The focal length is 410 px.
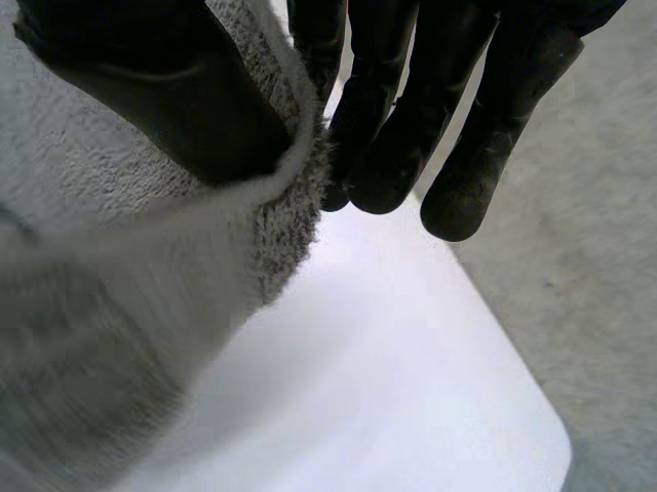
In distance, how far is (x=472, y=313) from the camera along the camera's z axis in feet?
2.182

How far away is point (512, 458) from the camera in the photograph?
0.555 metres

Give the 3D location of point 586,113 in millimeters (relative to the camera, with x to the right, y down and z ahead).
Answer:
(357, -177, 547)

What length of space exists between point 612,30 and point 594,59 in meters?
0.036

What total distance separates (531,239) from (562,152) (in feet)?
0.448

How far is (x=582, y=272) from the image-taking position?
1.934 ft

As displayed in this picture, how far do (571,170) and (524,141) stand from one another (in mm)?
78

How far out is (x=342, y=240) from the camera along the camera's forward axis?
602 mm

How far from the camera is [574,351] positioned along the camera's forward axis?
2.033 feet

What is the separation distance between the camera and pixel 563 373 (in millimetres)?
638

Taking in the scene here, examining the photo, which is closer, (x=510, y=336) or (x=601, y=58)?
(x=601, y=58)

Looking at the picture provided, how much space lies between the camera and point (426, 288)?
641 mm

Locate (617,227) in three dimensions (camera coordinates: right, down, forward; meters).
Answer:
(0.402, -0.021, 0.551)

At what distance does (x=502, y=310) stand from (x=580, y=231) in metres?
0.179

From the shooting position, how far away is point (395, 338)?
57.5 centimetres

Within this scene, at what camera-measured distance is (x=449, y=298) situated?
65.4cm

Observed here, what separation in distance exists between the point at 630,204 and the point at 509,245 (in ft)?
0.557

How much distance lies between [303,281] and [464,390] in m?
0.282

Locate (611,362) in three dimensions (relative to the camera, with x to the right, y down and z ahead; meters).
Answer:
(0.422, 0.177, 0.590)
